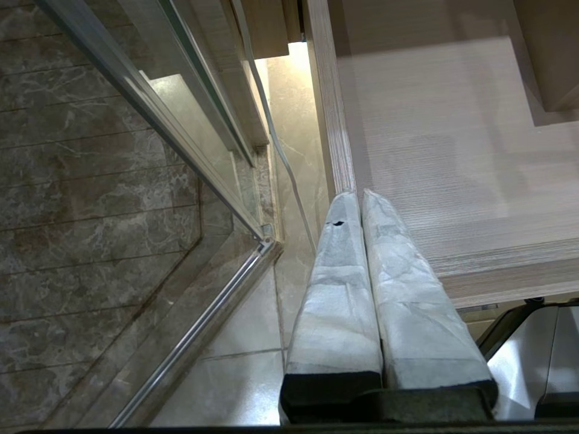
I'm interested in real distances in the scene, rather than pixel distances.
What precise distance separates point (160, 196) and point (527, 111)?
0.51 metres

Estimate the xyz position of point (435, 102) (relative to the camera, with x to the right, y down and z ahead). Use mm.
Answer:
(156, -125, 416)

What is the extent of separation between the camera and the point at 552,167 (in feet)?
1.27

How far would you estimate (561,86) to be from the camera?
36.4 centimetres

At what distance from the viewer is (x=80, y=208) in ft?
2.04

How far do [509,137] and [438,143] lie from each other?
3.01 inches

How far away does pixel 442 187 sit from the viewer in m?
0.39

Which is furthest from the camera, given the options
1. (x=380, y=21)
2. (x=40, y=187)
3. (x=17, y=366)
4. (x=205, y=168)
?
(x=40, y=187)

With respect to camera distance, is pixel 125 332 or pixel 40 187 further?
pixel 40 187

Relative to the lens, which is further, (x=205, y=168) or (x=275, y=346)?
(x=275, y=346)

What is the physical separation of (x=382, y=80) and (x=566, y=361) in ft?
1.09

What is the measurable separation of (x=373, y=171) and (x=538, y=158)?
0.573 feet

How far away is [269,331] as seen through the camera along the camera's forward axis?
57.2cm

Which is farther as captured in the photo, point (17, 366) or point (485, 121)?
point (17, 366)

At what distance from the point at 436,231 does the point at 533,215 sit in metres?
0.10

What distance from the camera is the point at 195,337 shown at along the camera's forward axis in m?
0.55

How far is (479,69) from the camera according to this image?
0.42m

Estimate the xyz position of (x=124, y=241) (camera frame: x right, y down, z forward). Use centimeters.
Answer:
(-24.7, 3.7, 60.3)

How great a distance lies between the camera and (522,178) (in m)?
0.39

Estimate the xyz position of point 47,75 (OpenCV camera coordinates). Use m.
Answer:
(-0.404, -0.236, 0.689)

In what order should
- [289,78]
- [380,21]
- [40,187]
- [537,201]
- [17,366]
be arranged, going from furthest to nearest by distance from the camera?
[289,78]
[40,187]
[17,366]
[380,21]
[537,201]

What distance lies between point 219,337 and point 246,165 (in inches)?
10.00

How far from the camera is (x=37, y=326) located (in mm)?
570
